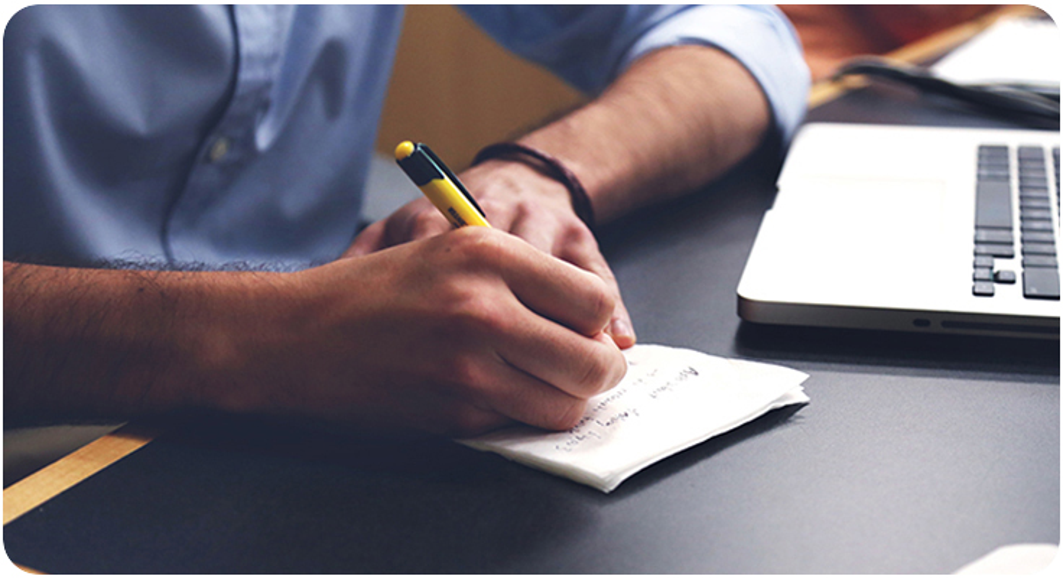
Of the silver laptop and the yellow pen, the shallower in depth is the yellow pen.
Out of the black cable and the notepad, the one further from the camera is the black cable.
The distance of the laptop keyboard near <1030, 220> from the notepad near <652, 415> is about 0.252 m.
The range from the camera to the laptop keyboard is 0.640 m.
